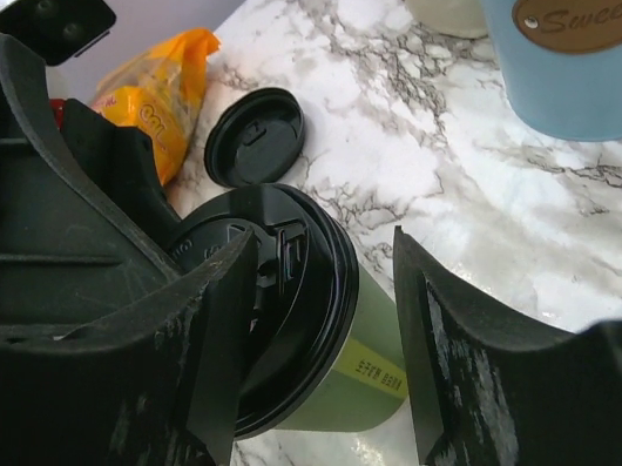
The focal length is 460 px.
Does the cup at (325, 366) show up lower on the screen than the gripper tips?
Yes.
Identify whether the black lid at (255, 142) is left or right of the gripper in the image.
Left.
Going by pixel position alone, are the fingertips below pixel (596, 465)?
No.
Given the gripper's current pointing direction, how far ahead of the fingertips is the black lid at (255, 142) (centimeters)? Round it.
Approx. 19 cm.
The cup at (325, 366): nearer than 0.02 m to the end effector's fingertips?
No.
